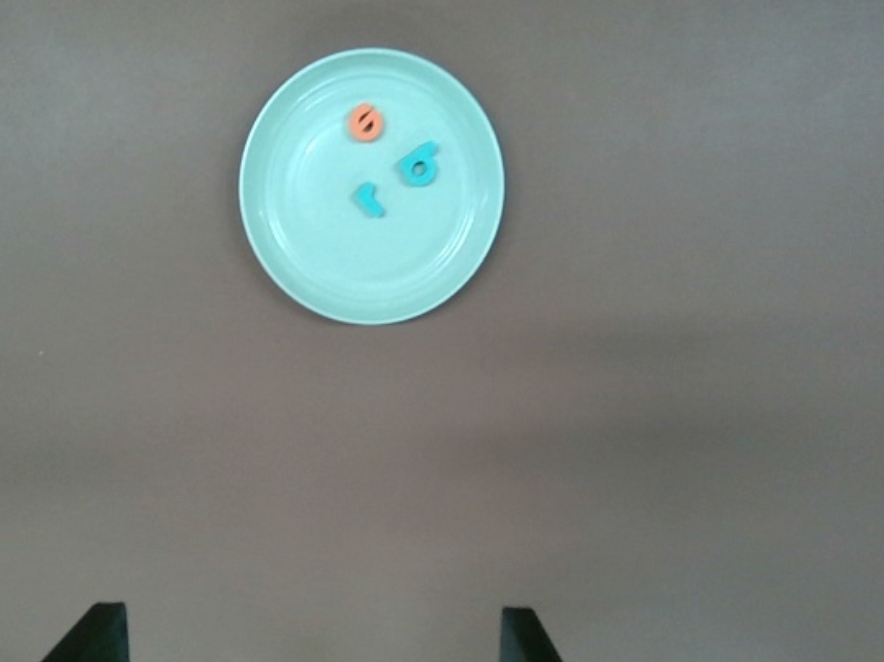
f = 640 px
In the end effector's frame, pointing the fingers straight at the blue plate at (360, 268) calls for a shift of 0.013 m right and 0.116 m up.
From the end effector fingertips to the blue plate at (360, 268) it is 0.384 m.
